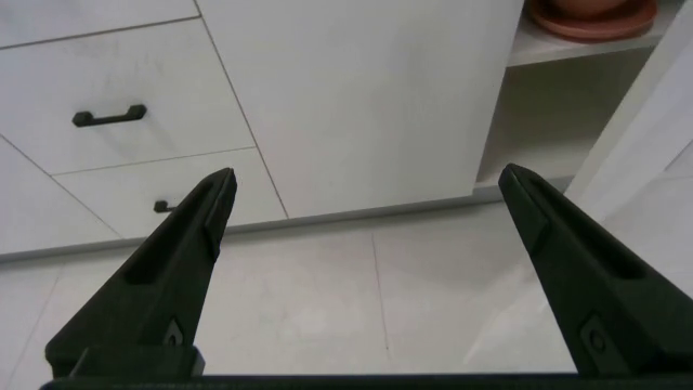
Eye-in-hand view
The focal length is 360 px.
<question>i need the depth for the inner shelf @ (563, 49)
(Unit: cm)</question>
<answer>About 52.4 centimeters from the camera.</answer>
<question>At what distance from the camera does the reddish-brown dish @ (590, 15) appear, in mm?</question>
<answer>The camera is 537 millimeters from the reddish-brown dish @ (590, 15).</answer>
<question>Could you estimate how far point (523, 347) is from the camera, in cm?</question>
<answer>66.0 centimeters, roughly.</answer>
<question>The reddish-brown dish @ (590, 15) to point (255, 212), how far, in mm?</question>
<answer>approx 666 millimeters</answer>
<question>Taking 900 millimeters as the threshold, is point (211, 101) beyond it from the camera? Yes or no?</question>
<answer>no</answer>
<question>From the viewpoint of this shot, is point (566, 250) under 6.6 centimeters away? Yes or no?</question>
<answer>no</answer>
